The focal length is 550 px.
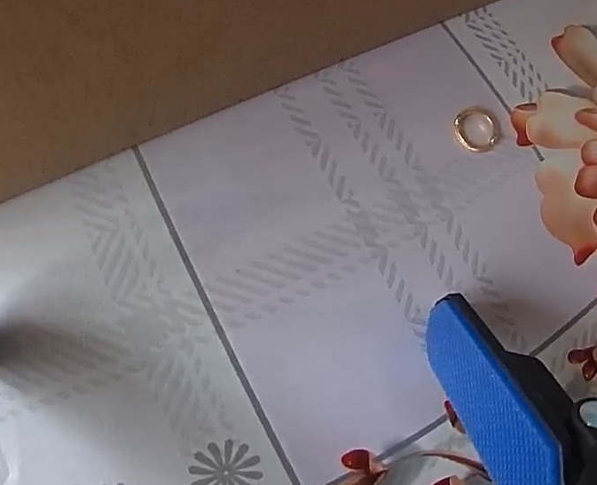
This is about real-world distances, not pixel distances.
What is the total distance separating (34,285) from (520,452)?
4.12 inches

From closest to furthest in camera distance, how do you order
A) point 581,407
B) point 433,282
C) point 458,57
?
1. point 581,407
2. point 433,282
3. point 458,57

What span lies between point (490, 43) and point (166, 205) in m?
0.11

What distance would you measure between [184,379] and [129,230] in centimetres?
3.7

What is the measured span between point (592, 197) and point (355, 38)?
0.271 ft

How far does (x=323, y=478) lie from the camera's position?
0.11 m

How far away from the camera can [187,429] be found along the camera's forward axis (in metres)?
0.11

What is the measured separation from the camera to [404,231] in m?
0.13

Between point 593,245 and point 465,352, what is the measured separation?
0.07 meters

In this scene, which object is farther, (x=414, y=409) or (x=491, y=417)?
(x=414, y=409)

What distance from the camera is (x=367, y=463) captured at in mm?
113

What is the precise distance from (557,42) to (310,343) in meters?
0.13

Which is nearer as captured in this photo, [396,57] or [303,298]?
[303,298]

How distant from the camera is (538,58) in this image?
15.6 cm

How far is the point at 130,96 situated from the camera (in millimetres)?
106

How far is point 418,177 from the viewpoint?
0.14 metres

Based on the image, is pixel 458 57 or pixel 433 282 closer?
pixel 433 282

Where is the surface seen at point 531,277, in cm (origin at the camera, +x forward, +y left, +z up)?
(13.2, -6.0, -1.1)

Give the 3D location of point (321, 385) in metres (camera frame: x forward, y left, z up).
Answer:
(0.117, -0.006, -0.031)

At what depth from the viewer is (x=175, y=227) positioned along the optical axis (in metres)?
0.12

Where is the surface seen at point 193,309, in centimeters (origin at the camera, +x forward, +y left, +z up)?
(11.8, 2.3, -1.5)

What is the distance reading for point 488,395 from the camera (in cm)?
9.1

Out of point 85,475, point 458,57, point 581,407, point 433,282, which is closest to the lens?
point 581,407
